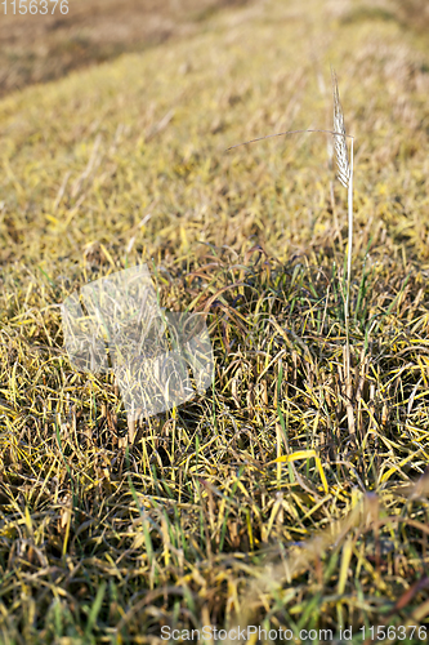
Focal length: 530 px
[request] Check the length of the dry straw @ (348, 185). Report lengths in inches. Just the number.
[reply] 18.9
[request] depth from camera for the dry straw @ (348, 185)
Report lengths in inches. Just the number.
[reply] 28.4
